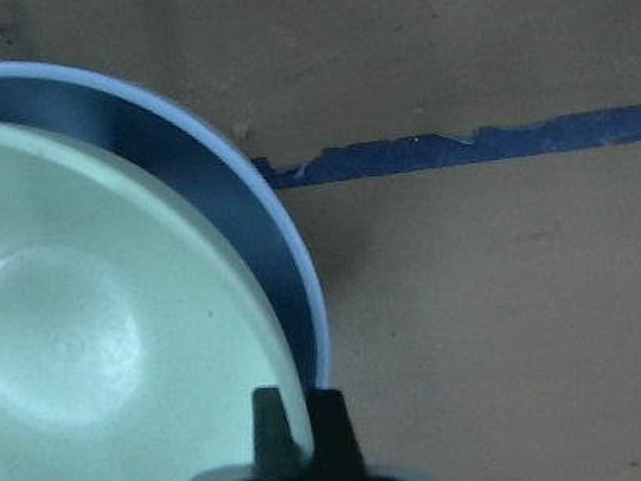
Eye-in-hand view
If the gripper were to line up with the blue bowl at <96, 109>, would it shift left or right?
From what I can see, left.
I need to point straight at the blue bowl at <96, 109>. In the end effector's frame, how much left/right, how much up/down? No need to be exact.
Go 5 cm to the left and 7 cm up.
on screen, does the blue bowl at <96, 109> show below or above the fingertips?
The blue bowl at <96, 109> appears above the fingertips in the image.
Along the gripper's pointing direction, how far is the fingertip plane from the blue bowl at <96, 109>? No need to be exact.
I'd say 4 cm.
